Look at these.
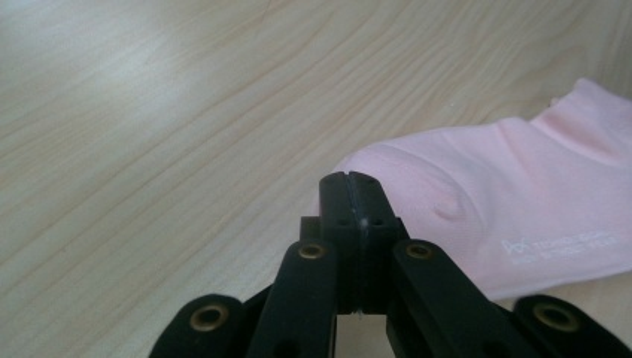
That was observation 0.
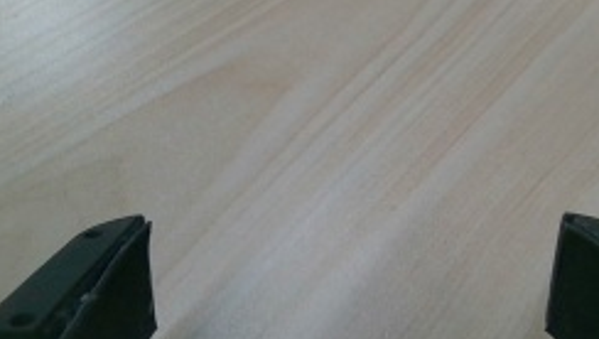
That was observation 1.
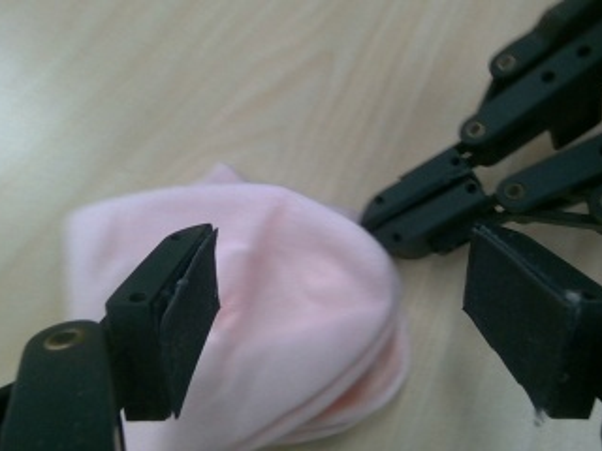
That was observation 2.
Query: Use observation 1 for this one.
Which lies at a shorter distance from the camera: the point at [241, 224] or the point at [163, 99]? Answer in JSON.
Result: {"answer": "point at [241, 224]"}
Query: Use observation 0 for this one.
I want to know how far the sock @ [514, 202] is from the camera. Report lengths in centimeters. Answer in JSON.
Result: {"answer_cm": 12.7}
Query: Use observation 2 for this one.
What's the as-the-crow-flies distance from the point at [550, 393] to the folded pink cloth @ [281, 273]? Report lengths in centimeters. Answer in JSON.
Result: {"answer_cm": 6.7}
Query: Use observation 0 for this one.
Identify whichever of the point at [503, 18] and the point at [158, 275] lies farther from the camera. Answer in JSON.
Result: {"answer": "point at [503, 18]"}
